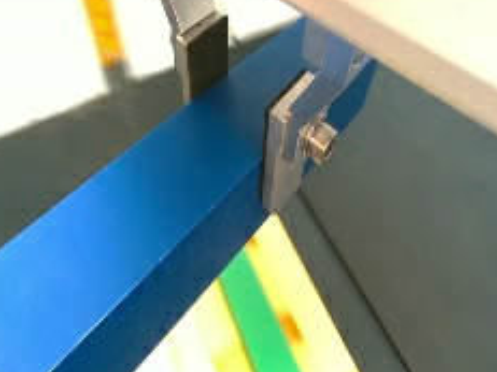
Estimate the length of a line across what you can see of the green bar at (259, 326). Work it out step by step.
Actual size: about 3.6 cm
Edge pixels: (242, 335), (275, 320)
Size in the image = sqrt((275 - 242)^2 + (335 - 320)^2) = 36 px
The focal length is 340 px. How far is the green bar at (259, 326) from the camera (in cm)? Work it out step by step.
Distance from the camera = focal length * actual size / size in the image = 340 * 3.6 / 36 = 34.0 cm
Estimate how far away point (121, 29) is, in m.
0.49
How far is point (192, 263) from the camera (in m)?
0.11
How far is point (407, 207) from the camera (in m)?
0.40
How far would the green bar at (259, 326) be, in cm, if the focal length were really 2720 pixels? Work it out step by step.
Distance from the camera = focal length * actual size / size in the image = 2720 * 3.6 / 36 = 272.0 cm
